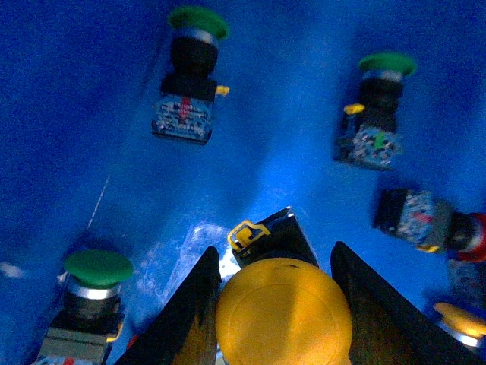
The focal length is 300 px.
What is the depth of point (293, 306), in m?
0.076
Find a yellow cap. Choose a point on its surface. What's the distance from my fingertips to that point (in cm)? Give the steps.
Where the fingertips would meet: at (268, 250), depth ≈ 10.2 cm
Yellow cap: at (282, 313), depth ≈ 7.6 cm
Ahead = object depth − fingertip depth = 7.6 − 10.2 = -2.6 cm
Right of the fingertips ≈ 0.1 cm
Down from the fingertips ≈ 1.1 cm
Straight-line distance = √(ahead² + right² + down²) = √((-2.6)² + 0.1² + 1.1²) = 2.8 cm
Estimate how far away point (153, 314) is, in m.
0.198
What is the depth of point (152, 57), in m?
0.197
